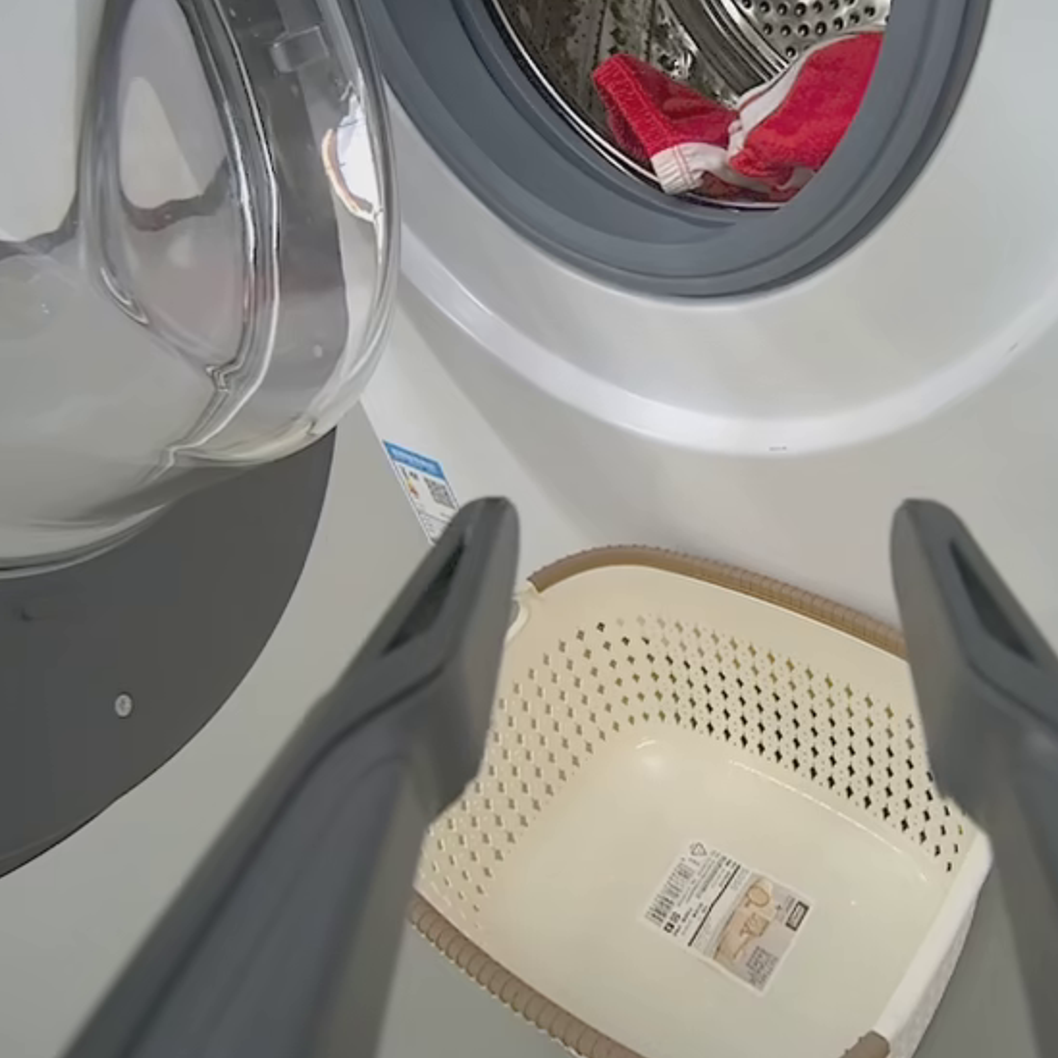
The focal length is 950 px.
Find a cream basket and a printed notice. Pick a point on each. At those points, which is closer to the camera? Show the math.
Cream basket: at (704, 775), depth ≈ 60.1 cm
Printed notice: at (721, 906), depth ≈ 52.9 cm
Compare the depths: 52.9 < 60.1
Closer to the camera: printed notice
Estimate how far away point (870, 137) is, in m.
0.353
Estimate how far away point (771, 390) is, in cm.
46.5
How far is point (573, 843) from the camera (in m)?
0.580
